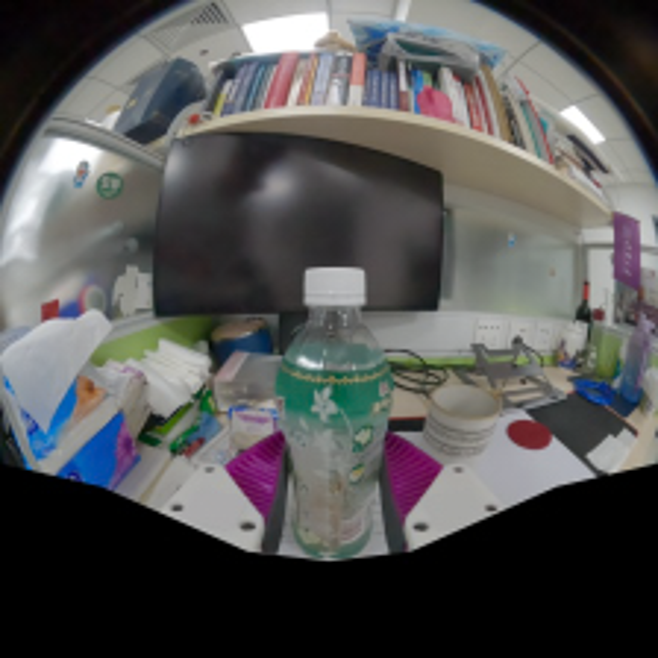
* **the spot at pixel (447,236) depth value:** 0.56 m
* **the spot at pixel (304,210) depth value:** 0.40 m
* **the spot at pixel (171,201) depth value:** 0.32 m
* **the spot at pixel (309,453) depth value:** 0.10 m
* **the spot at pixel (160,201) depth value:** 0.31 m
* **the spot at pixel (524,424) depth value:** 0.31 m
